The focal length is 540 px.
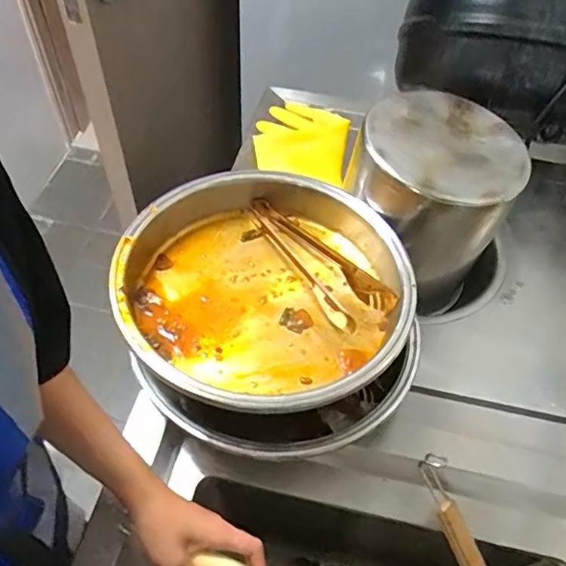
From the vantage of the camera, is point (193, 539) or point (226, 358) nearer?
point (193, 539)

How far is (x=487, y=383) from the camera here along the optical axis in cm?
68.4

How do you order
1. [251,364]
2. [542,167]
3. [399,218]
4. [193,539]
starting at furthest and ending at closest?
[542,167] > [399,218] > [251,364] > [193,539]

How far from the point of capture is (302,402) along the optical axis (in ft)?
1.652

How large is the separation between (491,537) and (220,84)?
1045 millimetres

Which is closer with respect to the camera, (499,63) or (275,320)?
(275,320)

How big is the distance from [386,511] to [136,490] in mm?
267

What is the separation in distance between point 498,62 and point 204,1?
65.1 cm

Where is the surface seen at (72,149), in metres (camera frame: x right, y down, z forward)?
(-0.709, -0.452, 1.815)

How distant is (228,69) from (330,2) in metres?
0.442

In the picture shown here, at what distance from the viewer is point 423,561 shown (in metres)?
0.712

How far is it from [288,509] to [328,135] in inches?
22.16

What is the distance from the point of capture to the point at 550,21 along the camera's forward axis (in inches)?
27.15

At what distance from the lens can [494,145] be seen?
642 millimetres

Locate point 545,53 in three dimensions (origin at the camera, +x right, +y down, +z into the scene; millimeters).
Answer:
(364, -318, 747)

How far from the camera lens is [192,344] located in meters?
0.585

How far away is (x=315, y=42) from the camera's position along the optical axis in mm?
1561

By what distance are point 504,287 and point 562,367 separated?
0.126 metres

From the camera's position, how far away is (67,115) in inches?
68.69

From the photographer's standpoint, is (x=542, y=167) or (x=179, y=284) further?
(x=542, y=167)

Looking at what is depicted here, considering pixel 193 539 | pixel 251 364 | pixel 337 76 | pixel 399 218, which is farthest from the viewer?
pixel 337 76

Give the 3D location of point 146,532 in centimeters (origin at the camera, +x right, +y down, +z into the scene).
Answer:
(-11.7, 21.4, 46.1)

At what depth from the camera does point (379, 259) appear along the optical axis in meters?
0.649
